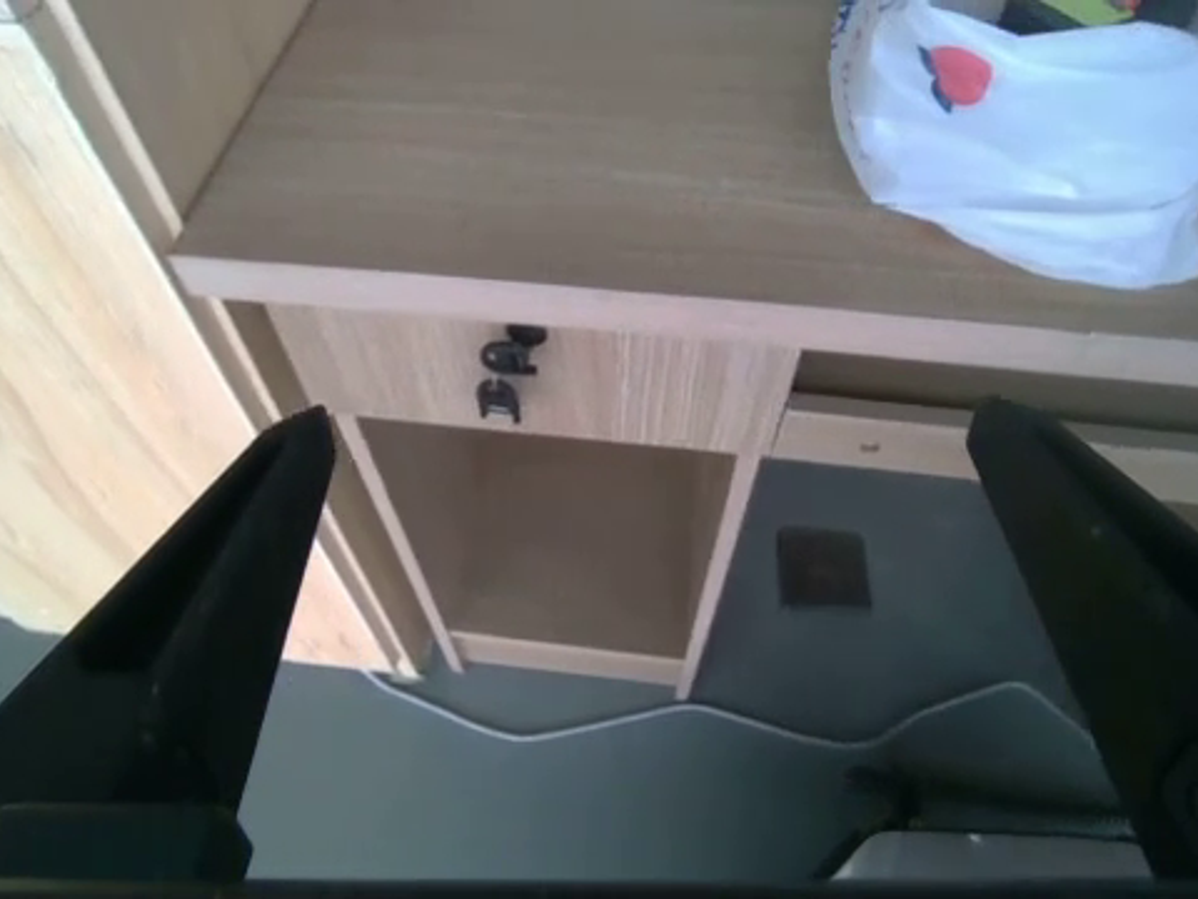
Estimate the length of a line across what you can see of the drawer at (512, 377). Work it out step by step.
Actual span ≈ 29.3 cm
Edge pixels: (291, 356), (786, 403)
Span in the image = √((786 - 291)² + (403 - 356)²) = 497 px
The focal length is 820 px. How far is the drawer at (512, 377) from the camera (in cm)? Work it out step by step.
Depth = focal length · actual span / span in the image = 820 · 29.3 / 497 = 48.3 cm
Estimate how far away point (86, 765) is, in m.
0.073
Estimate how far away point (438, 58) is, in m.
0.502
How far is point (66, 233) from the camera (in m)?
0.416
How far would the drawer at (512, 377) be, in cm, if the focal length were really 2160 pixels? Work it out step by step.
Depth = focal length · actual span / span in the image = 2160 · 29.3 / 497 = 127.3 cm
